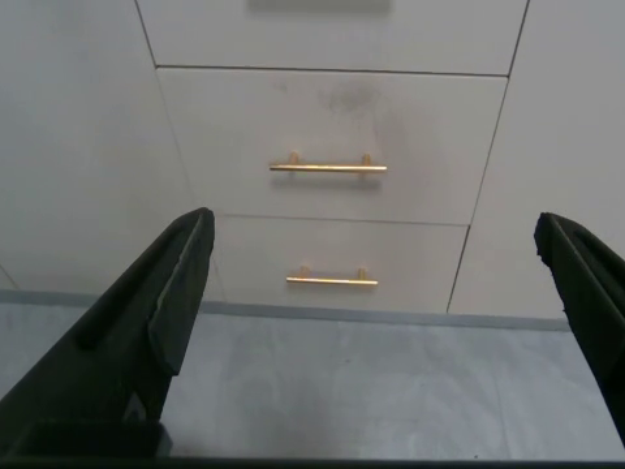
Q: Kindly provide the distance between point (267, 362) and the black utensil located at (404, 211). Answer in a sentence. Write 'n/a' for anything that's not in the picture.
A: n/a
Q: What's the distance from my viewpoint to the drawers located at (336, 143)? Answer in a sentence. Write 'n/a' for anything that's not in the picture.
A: Its depth is about 22 inches.
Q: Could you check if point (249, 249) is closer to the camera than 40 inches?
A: Yes
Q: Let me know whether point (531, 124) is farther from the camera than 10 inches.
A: Yes
